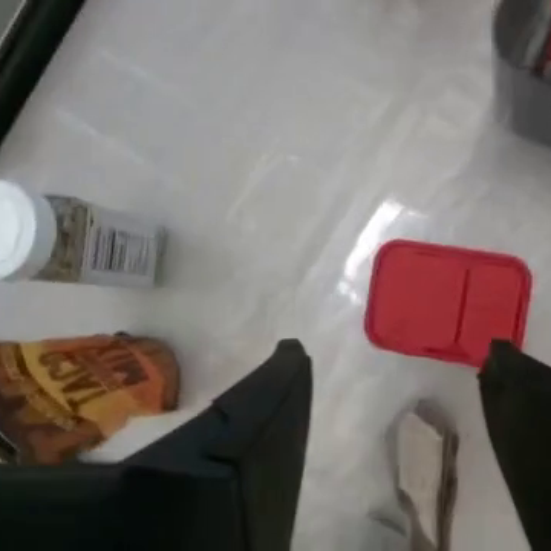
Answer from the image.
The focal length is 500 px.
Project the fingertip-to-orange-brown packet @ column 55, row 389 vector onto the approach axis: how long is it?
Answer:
about 111 millimeters
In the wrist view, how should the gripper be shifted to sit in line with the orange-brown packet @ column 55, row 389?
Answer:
left by 154 millimeters and down by 76 millimeters
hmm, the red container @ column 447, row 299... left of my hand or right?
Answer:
right
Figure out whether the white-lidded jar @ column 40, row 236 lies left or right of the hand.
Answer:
left
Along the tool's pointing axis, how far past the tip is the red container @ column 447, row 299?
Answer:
about 90 millimeters
